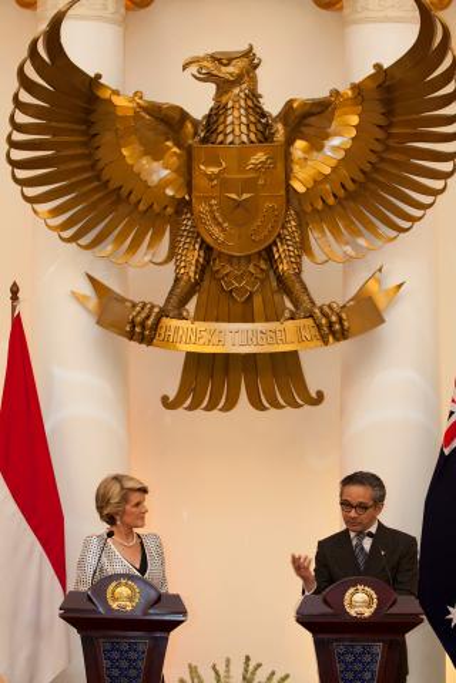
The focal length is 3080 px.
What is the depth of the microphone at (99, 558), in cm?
1152.1
